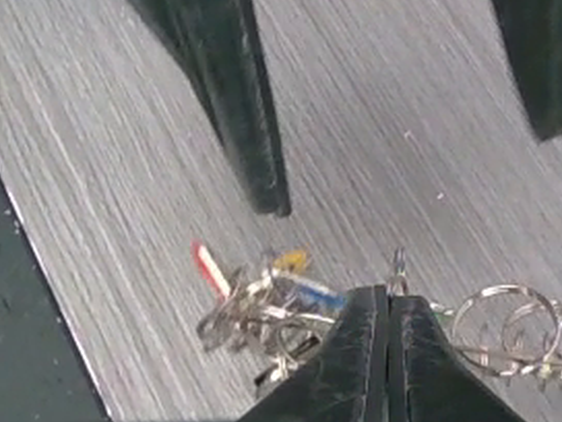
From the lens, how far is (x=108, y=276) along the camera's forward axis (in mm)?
368

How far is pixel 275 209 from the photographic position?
0.458 feet

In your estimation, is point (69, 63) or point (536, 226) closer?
point (536, 226)

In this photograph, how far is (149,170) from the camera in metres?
0.384

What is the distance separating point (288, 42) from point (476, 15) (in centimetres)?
9.7

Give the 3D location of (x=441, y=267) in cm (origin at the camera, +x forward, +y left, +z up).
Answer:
(36.2, -7.3, -2.6)

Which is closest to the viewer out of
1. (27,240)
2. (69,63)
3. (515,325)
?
(515,325)

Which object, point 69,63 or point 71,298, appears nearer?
point 71,298

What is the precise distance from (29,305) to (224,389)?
9.1 cm

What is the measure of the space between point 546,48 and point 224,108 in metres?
0.057

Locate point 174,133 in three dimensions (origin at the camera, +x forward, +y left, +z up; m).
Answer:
(0.389, 0.048, 0.036)

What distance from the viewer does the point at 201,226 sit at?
14.71 inches

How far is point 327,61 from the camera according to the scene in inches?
15.68

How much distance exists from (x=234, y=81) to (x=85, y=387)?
0.849ft

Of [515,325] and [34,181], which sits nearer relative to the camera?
[515,325]

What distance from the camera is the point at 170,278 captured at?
367 mm

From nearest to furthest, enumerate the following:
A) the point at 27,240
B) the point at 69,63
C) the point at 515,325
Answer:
the point at 515,325, the point at 27,240, the point at 69,63

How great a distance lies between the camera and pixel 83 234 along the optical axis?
0.375m

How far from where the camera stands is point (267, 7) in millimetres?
409

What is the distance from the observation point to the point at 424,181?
14.81 inches

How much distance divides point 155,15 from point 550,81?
69 mm

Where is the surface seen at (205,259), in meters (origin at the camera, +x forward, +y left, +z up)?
(0.365, 0.032, -0.021)

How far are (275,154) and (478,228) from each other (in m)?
0.254
